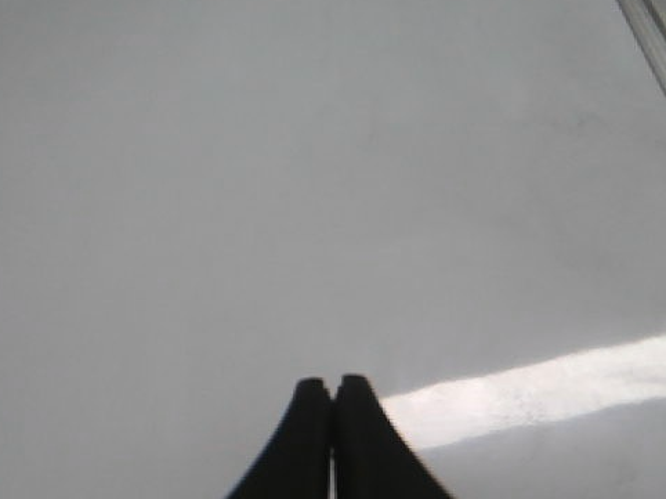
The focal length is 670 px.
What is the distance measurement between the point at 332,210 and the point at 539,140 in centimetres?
9.9

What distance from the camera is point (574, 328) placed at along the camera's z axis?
248 mm

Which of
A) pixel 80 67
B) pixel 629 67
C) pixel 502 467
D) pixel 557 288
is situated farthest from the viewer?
pixel 80 67

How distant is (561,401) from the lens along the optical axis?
234 millimetres

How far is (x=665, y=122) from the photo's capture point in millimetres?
290

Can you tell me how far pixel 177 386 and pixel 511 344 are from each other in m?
0.136

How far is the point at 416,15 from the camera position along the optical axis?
0.383 meters

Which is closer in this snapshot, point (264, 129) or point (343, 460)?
point (343, 460)

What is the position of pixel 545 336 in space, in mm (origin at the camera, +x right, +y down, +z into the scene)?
(78, 32, 249)

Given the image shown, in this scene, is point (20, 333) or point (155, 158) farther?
point (155, 158)

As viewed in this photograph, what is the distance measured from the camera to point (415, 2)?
391 mm

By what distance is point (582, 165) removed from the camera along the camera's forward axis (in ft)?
0.950

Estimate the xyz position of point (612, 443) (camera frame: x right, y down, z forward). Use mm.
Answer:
(91, 63, 222)

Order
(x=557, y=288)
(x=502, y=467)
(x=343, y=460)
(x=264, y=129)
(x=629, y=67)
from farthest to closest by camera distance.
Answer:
(x=264, y=129) → (x=629, y=67) → (x=557, y=288) → (x=502, y=467) → (x=343, y=460)

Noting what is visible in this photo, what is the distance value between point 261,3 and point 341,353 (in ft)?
0.864

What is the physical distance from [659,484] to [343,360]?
116 millimetres

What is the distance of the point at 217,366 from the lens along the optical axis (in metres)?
0.282

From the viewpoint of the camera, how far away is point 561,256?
267 millimetres

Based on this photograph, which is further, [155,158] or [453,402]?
[155,158]

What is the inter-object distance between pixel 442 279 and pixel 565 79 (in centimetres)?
12.3

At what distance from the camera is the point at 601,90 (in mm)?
311

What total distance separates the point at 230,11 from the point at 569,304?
298 mm

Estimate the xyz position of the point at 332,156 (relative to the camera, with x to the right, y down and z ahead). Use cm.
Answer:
(0.0, -4.6, 33.6)
